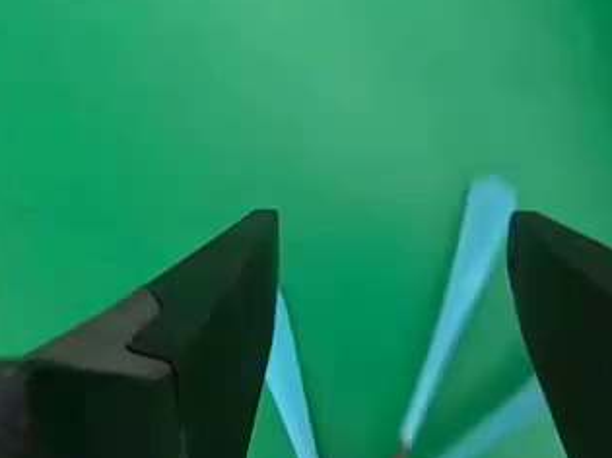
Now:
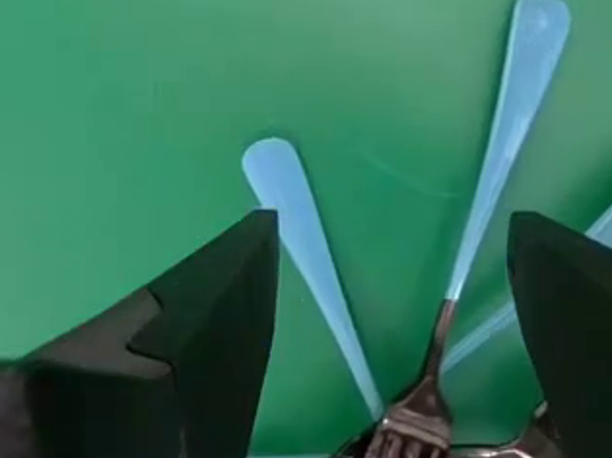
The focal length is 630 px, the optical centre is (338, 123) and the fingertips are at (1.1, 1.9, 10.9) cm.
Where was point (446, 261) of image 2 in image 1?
[403, 404]
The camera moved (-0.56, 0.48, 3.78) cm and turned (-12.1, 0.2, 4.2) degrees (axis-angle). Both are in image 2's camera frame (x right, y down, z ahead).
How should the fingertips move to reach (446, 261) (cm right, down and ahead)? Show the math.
Match in image 1: (403, 404)
Lens distortion: small
Without the rotation = (403, 404) rotated by (12.1, -0.2, -4.2) degrees = (411, 251)
Parallax in x = 411 - 446 = -35 px
Pixels from centre = 411 - 338 = 73 px
Depth = (focal length · move right - pixels from centre · move ahead) / parallax = (630 · (-0.56) - 73 · 3.78) / (-35) = (-352.8 - 275.94) / (-35) = -628.74 / (-35) = 18.0 cm
Right of the camera = (x - centre x) · depth / focal length = (446 - 338) · 18.0 / 630 = 3.1 cm
Down from the camera = (y - centre y) · depth / focal length = (261 - 123) · 18.0 / 630 = 3.9 cm
Offset = (right, down, depth) - fingertips = (3.1, 3.9, 18.0) - (1.1, 1.9, 10.9) = (2.0, 2.0, 7.1) cm
If I closed now, would that point be between the fingertips? no
